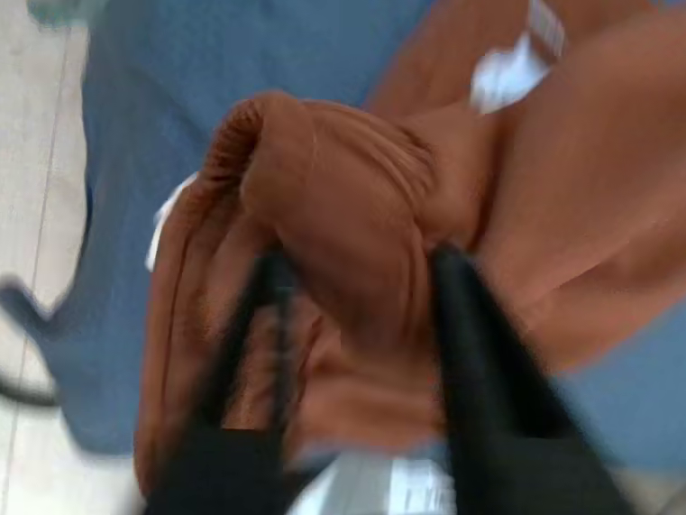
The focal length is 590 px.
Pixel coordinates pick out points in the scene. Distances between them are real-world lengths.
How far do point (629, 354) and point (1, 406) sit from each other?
0.776 metres

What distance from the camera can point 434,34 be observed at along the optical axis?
33.0cm

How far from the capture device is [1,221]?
0.779m

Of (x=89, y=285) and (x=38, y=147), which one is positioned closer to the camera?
(x=89, y=285)

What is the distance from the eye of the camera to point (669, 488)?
1236mm

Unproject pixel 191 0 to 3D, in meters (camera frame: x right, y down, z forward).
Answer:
(-0.086, -0.145, 0.332)

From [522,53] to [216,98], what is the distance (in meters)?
0.184

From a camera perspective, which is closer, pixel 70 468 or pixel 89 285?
pixel 89 285

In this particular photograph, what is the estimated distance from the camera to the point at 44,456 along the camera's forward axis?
2.631 ft

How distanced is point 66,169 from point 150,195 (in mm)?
566

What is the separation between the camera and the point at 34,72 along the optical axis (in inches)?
31.27

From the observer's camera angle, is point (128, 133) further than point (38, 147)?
No

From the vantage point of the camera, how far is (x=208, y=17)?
0.329 m

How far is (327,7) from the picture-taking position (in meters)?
0.334

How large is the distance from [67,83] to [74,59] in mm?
35

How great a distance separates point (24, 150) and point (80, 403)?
1.859 feet

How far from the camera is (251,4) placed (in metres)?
0.327

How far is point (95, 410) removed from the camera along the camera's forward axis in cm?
35.3

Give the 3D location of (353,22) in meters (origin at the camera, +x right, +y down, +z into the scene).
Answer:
(0.005, -0.133, 0.337)

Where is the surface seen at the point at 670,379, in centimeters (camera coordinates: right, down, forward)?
(24.6, 9.2, 45.1)
